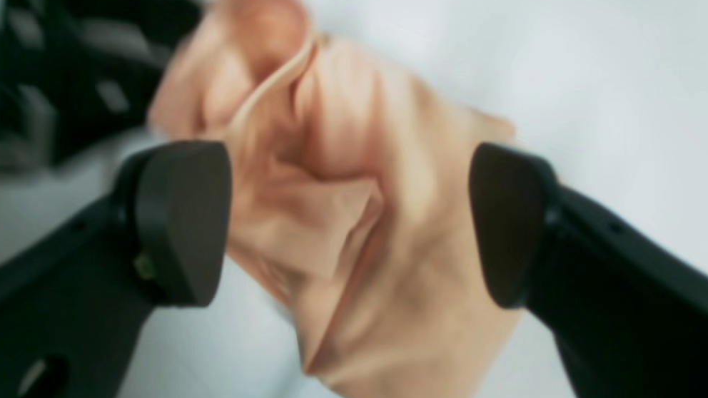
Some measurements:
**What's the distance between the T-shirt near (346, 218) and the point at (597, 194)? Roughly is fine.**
148 mm

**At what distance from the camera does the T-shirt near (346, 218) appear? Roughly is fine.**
214 mm

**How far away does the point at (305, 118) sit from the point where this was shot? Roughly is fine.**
222 mm

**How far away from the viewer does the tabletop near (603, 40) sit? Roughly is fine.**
257 mm

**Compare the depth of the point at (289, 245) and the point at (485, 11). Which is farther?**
the point at (485, 11)

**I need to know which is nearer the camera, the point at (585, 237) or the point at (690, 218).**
the point at (585, 237)

